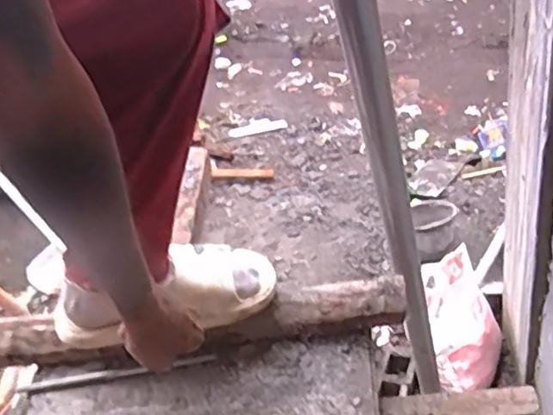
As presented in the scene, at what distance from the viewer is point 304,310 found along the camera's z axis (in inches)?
32.05

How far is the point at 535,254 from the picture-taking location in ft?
4.724

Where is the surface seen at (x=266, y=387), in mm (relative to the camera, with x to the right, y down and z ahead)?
(-7, 236, 787)

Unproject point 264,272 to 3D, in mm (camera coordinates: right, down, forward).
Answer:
(-10, 89, 826)

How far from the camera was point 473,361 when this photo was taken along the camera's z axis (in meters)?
1.926

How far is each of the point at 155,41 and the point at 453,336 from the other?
174.5 centimetres

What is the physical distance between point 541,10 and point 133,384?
35.79 inches

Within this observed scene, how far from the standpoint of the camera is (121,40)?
521mm

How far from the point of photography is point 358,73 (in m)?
0.680

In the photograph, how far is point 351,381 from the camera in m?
0.773

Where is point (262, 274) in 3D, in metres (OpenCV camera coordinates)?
(-0.012, 0.092, 0.821)

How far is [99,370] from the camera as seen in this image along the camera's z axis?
86.1 centimetres

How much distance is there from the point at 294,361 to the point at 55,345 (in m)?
0.313

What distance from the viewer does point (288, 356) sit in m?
0.808

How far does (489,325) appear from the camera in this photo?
6.563 ft
